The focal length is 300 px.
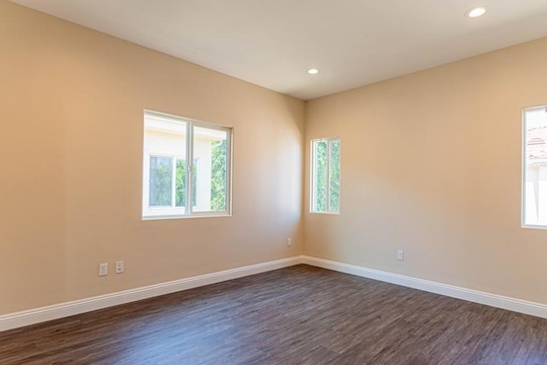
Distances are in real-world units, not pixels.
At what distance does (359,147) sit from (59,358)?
13.9 feet

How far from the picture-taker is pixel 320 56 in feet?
12.1

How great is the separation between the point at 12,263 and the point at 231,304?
205 centimetres

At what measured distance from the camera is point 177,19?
2983 millimetres

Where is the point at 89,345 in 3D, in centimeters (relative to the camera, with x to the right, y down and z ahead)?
(-147, 130, 242)

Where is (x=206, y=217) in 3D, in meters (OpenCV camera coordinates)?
(-0.91, 0.48, 4.11)

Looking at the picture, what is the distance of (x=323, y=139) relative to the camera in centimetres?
526

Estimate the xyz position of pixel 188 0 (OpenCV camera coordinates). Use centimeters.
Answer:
(-73, -157, 268)

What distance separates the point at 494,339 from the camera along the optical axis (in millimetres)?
2519

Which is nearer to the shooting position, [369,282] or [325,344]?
[325,344]

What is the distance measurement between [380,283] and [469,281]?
1.09 m

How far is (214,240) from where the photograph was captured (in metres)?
4.19

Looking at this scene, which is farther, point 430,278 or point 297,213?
point 297,213

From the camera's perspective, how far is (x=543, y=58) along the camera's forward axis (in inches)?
122

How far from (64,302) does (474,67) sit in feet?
16.9

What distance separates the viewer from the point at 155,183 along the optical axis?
374 centimetres

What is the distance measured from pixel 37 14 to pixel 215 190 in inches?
102

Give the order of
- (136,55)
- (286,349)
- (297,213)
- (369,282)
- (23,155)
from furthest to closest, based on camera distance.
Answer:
(297,213)
(369,282)
(136,55)
(23,155)
(286,349)

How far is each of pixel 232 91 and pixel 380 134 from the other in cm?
226

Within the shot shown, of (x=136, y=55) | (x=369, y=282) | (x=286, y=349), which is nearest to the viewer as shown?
(x=286, y=349)

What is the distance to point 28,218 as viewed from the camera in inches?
111

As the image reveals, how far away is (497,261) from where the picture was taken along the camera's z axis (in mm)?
3294

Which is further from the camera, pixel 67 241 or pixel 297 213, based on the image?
pixel 297 213
